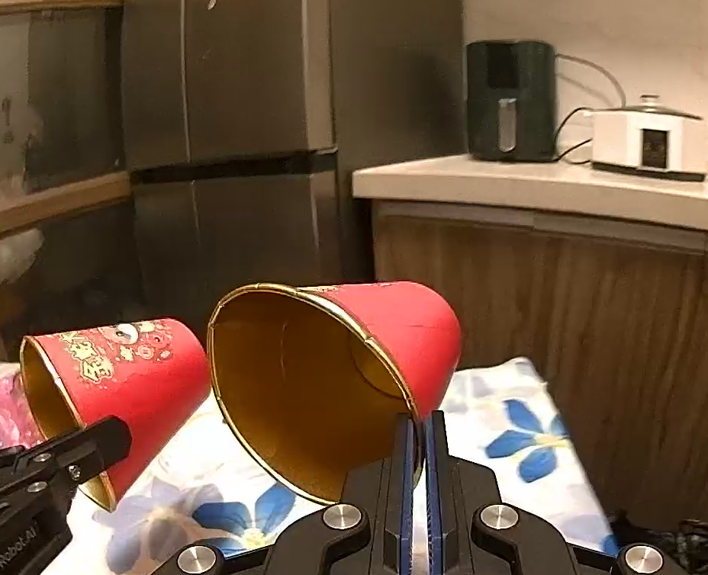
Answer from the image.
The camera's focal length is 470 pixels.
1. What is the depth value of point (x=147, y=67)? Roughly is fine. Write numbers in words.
One hundred centimetres
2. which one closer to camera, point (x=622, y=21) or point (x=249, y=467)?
Point (x=249, y=467)
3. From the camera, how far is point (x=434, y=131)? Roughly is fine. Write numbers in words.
One hundred twelve centimetres
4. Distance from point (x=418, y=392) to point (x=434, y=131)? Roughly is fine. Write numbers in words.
One hundred ten centimetres
